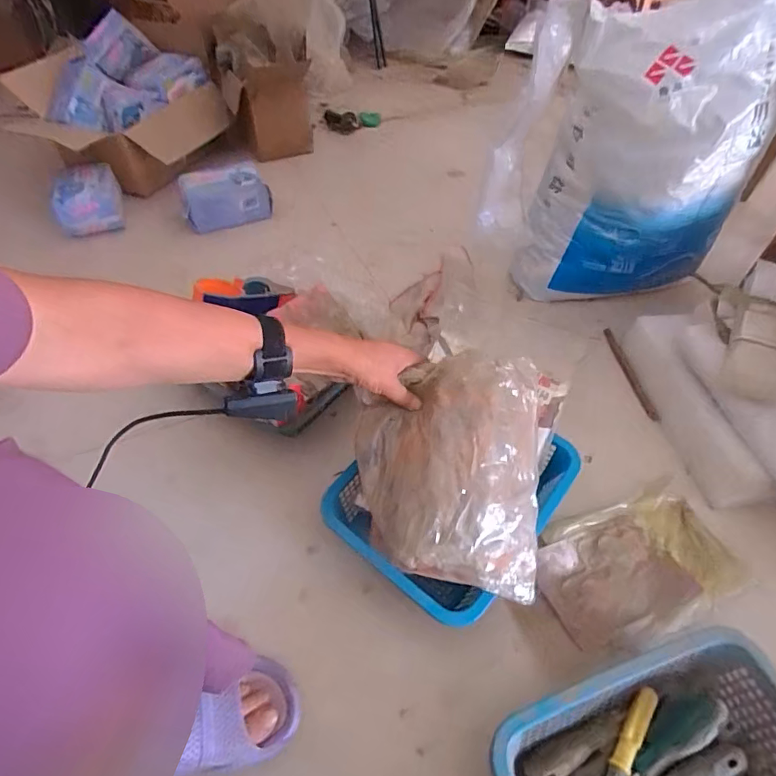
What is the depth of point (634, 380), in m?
0.801
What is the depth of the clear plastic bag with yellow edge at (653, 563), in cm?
58.8
